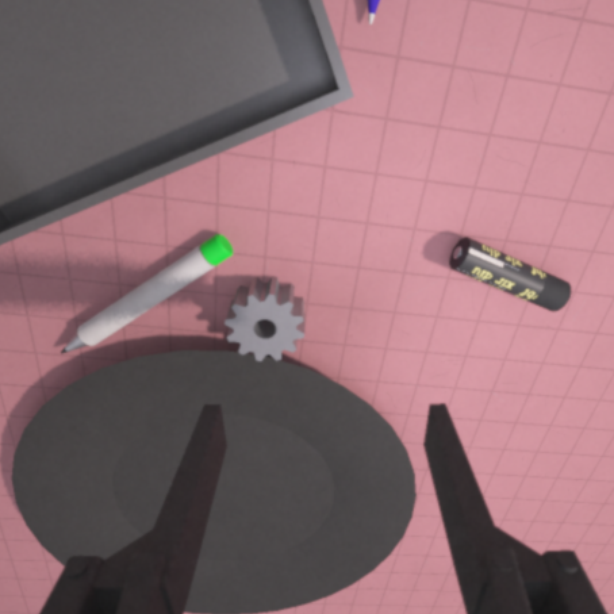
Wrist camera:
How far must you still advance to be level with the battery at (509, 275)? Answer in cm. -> Something like 8.8 cm.
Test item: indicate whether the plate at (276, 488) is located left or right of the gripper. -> Left, I think.
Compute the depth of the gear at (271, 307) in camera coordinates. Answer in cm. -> 22.4 cm.
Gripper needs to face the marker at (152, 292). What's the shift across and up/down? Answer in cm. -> 8.8 cm left and 0.8 cm up, then it's aligned.
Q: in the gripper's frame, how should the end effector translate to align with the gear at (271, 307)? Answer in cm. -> Move the gripper 2.8 cm left and 0.2 cm up.
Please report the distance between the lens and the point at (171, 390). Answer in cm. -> Somewhere near 25.9 cm.
